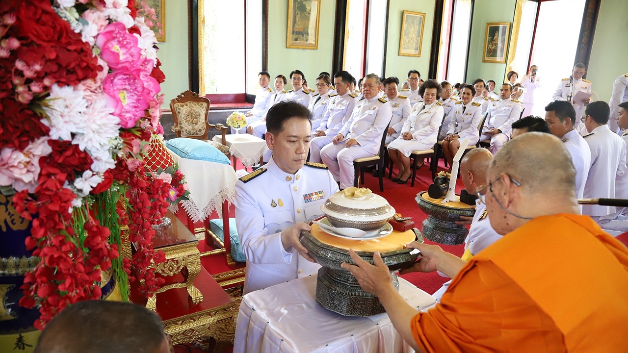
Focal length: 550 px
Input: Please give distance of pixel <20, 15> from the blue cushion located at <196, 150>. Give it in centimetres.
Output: About 200 cm, straight-line.
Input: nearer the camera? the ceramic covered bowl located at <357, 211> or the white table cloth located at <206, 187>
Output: the ceramic covered bowl
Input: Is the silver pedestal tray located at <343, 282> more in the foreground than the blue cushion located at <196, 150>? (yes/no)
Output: Yes
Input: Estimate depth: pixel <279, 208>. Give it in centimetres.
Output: Maybe 253 cm.
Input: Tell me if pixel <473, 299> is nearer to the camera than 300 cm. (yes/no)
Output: Yes
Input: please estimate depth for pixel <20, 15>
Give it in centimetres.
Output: Around 151 cm.
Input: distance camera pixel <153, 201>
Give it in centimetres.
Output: Estimated at 192 cm.
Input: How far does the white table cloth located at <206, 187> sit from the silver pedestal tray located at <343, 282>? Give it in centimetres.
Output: About 165 cm apart.
